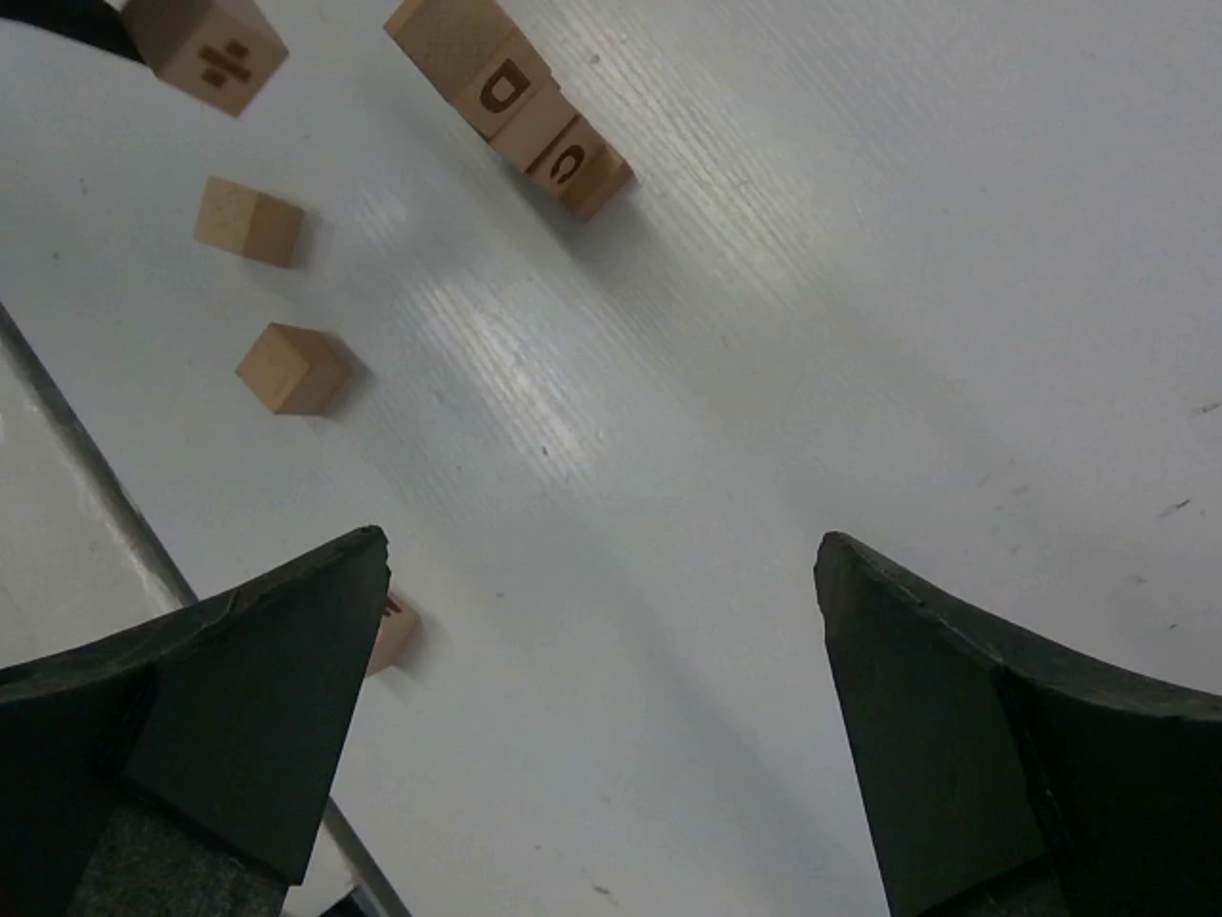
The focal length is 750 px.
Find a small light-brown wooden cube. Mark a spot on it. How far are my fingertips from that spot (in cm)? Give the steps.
Where the fingertips would meet: at (599, 548), depth ~ 14.9 cm
Small light-brown wooden cube: at (608, 172), depth ~ 30.1 cm
Ahead = object depth - fingertip depth = 30.1 - 14.9 = 15.2 cm
Right of the fingertips ~ -0.2 cm
Down from the fingertips ~ -13.2 cm
Straight-line distance = sqrt(ahead**2 + right**2 + down**2) = sqrt(15.2**2 + (-0.2)**2 + (-13.2)**2) = 20.1 cm
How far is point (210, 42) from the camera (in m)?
0.22
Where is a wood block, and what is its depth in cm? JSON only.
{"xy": [214, 48], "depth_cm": 22.0}
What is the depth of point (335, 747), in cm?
12.5
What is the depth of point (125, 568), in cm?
38.7
